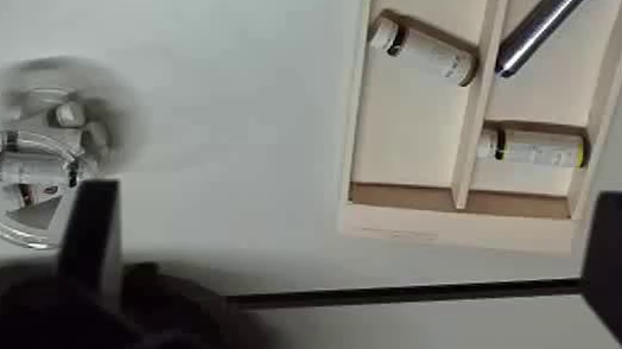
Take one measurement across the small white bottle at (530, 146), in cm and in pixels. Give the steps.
Actual span ≈ 7.6 cm
Opposite edges: (479, 141), (585, 152)
Span in pixels = √((585 - 479)² + (152 - 141)²) = 107 px
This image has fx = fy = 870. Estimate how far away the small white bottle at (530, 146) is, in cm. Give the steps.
Distance = focal length × actual span / span in pixels = 870 × 7.6 / 107 = 61.8 cm
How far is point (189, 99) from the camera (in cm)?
70.3
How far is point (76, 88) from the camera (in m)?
0.71
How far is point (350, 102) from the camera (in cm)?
65.6
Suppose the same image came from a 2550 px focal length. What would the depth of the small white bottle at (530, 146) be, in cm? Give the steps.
Distance = focal length × actual span / span in pixels = 2550 × 7.6 / 107 = 181.1 cm
